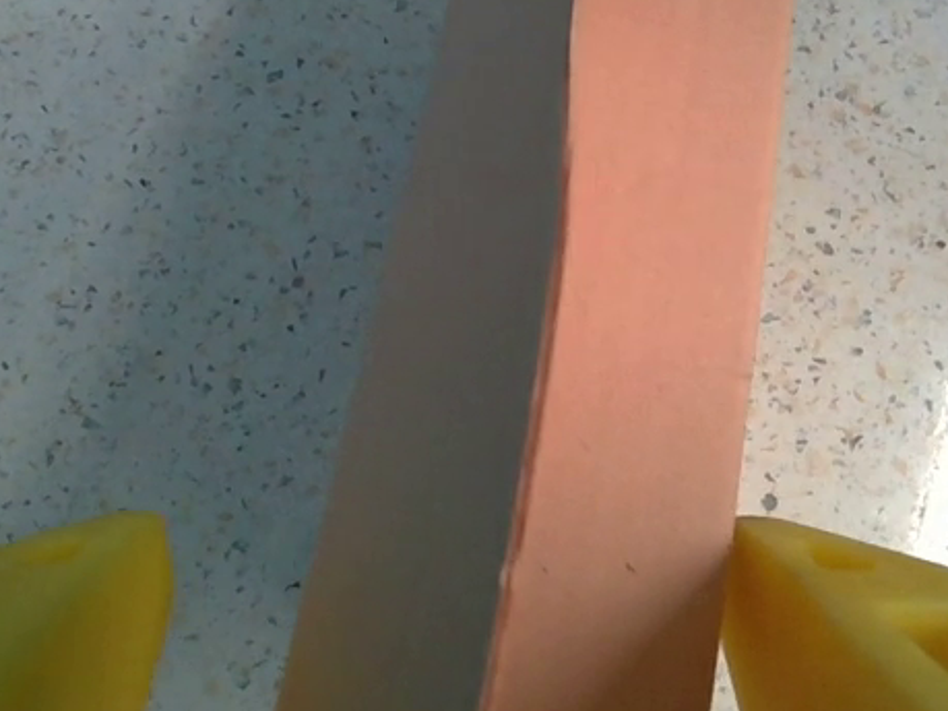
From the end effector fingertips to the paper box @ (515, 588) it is 18 millimeters.
